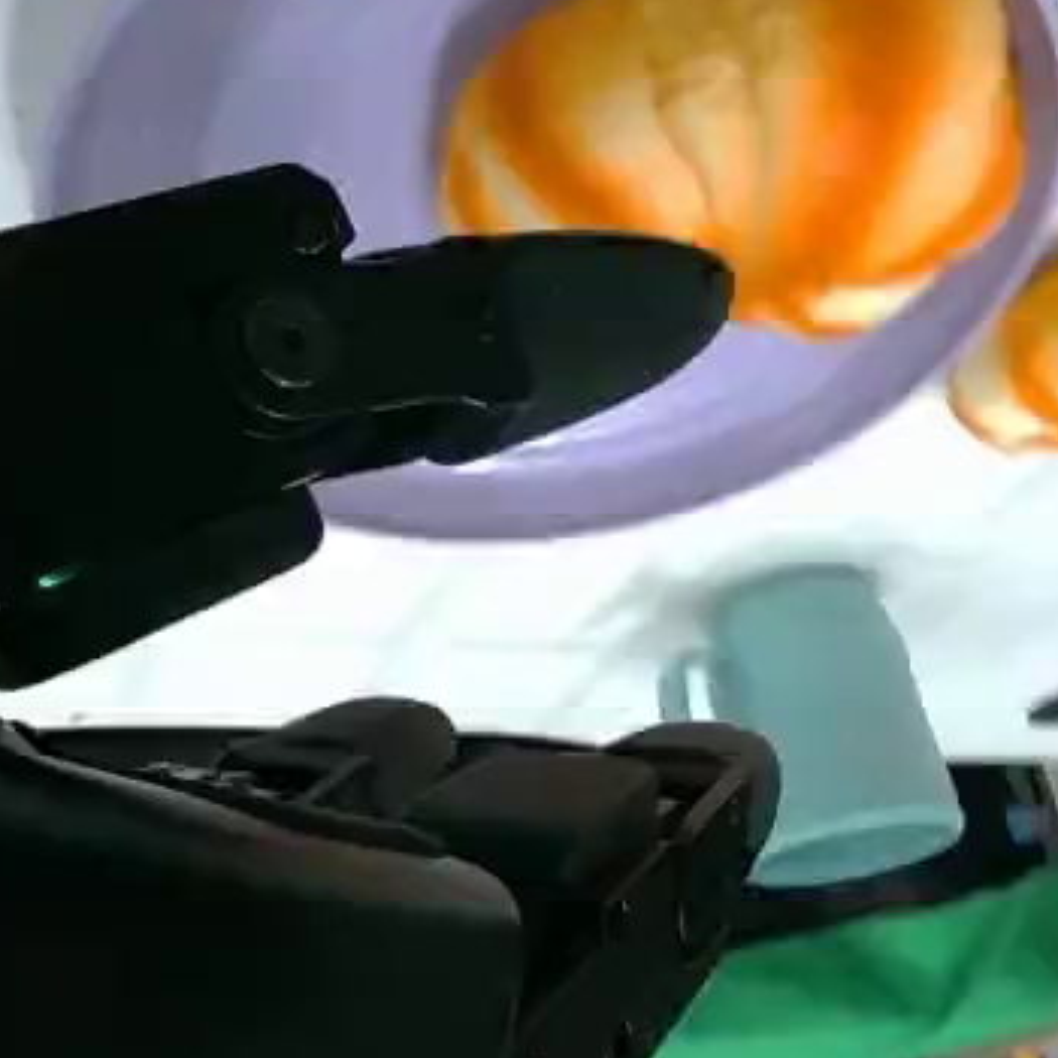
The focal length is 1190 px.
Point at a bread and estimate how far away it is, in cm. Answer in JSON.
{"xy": [745, 92], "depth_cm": 18.0}
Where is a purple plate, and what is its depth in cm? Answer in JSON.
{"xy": [188, 68], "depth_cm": 20.0}
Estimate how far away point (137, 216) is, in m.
0.079
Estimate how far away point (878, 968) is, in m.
0.975
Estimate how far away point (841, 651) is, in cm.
40.9
